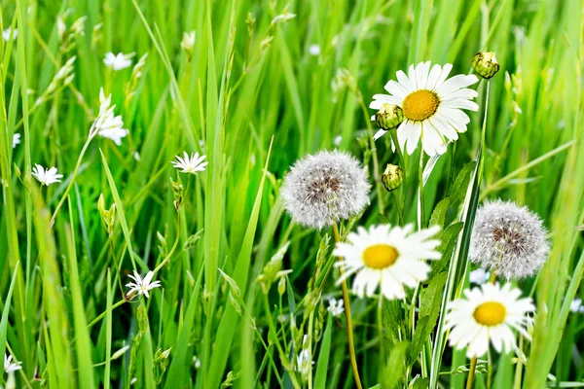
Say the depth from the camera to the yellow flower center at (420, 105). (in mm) 436 millimeters.
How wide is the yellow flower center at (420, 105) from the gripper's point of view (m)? 0.016 meters.
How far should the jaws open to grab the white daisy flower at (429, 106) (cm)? 5.1 centimeters.
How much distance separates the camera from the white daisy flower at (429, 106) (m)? 0.436 meters.
